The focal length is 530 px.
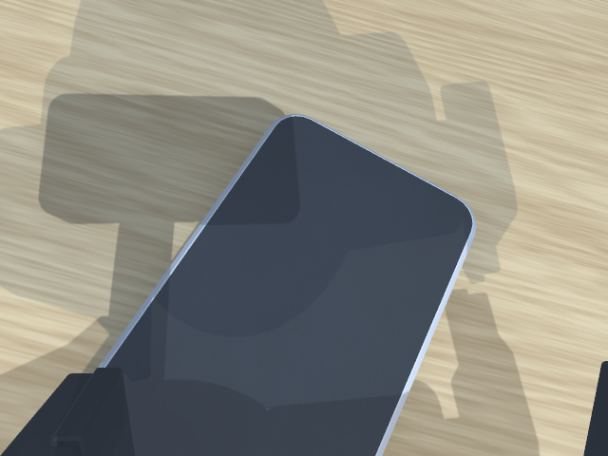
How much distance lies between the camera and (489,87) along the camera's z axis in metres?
0.200

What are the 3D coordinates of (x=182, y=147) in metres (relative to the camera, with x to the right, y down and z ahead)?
(-0.039, -0.026, 0.169)

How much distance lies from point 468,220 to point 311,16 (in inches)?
3.88

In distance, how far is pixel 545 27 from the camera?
21.8 centimetres

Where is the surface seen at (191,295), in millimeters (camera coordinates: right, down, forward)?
(-30, 18, 142)

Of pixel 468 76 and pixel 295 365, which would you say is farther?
pixel 468 76

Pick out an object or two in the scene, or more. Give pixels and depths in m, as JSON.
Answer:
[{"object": "phone", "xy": [294, 305], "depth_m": 0.145}]

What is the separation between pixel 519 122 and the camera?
0.639 ft

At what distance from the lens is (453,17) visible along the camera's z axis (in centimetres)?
21.2

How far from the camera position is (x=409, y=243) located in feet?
0.519

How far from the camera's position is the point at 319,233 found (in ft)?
0.509

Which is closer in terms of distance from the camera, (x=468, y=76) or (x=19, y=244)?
(x=19, y=244)

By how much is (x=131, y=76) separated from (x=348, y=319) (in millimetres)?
108

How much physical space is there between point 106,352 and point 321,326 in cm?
5.8

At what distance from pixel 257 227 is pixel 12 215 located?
70 millimetres

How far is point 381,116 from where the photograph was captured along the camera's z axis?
0.186 meters

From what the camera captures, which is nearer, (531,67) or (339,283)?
(339,283)

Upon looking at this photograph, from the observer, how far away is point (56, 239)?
151 millimetres
